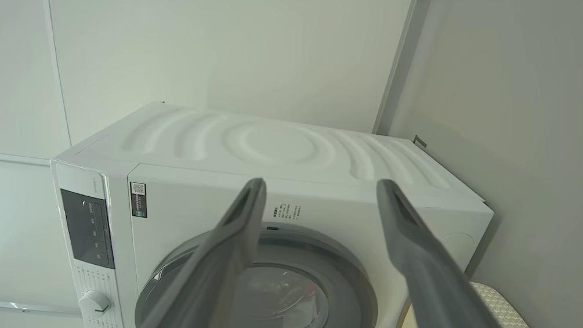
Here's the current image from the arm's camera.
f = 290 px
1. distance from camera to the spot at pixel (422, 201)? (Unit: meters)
The depth of the spot at pixel (422, 201) is 0.524 m.
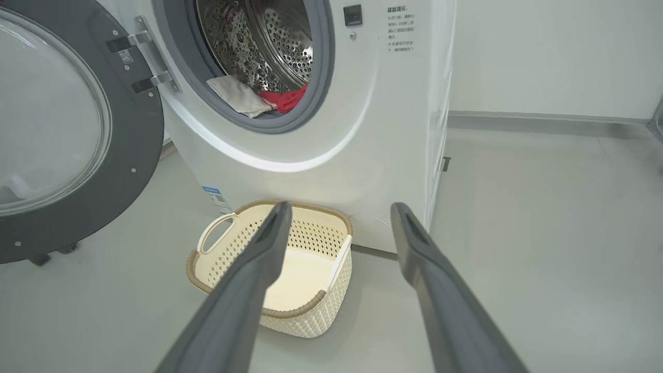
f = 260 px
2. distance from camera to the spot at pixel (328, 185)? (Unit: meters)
The depth of the spot at pixel (328, 185) is 0.478 m.
